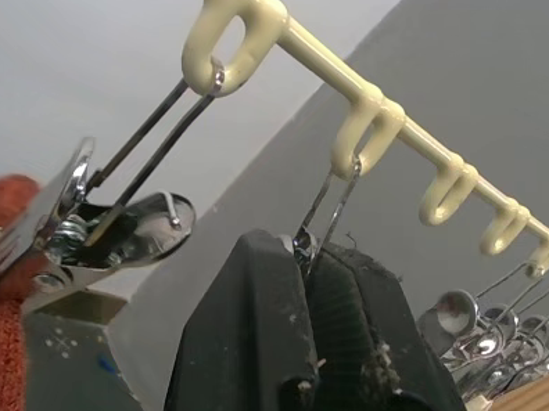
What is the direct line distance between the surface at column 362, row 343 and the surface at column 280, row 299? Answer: Estimated: 12 mm.
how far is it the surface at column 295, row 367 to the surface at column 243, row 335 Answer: Looks like 8 mm.
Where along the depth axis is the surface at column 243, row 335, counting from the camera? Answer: Looks like 69 mm.
